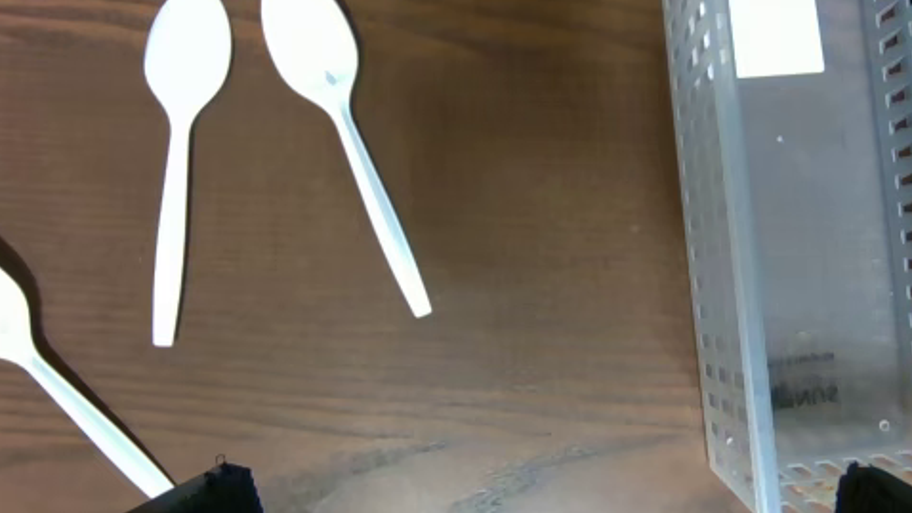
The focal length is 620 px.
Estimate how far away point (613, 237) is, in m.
0.30
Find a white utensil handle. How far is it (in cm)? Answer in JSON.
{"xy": [380, 214], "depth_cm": 29.1}
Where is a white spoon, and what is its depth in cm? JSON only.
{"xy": [189, 31], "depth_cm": 28.6}
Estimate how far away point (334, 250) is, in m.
0.29
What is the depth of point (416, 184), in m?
0.29
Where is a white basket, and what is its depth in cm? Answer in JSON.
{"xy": [899, 353], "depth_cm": 30.9}
